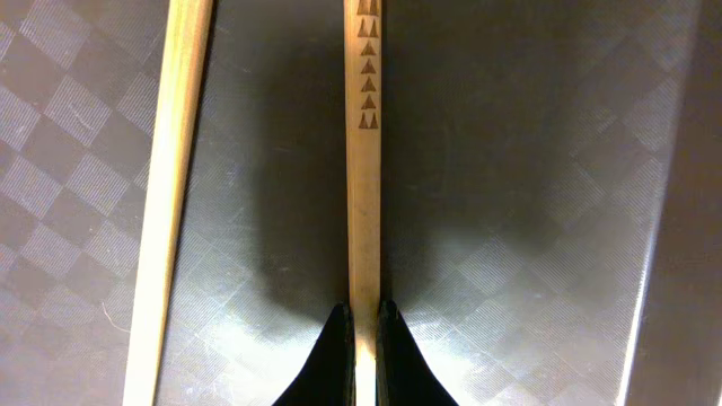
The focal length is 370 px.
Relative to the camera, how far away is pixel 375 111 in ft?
0.270

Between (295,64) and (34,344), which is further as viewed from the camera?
(34,344)

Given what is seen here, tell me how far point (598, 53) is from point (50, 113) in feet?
0.414

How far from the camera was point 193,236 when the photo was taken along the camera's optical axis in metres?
0.094

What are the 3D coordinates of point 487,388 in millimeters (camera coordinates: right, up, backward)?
(37, -53, -103)

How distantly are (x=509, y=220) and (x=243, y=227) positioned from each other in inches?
2.61

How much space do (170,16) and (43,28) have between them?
30 millimetres

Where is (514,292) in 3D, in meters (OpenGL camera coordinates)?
(0.041, -0.024, -0.094)

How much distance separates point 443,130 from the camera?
0.273ft

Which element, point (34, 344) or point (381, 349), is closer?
point (381, 349)

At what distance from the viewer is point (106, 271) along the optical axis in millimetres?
98

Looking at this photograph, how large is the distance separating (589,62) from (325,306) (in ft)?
0.278

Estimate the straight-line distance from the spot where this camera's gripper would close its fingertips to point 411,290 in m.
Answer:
0.018

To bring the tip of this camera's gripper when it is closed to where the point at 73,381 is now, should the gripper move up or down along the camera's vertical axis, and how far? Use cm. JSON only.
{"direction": "down", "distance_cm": 2.0}

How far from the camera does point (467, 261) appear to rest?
93mm

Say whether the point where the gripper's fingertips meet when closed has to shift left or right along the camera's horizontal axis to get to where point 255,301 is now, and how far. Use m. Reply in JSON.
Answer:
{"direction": "left", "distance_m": 0.027}

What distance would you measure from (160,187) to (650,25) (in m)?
0.115

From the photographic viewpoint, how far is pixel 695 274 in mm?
90

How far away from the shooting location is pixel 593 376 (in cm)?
10.0

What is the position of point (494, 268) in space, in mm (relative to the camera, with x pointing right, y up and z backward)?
(35, -17, -93)

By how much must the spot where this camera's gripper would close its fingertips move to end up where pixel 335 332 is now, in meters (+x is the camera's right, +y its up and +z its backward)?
(-0.004, 0.008, 0.018)

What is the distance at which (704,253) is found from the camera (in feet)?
0.289

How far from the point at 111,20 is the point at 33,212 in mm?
54

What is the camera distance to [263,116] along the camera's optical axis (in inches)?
3.35
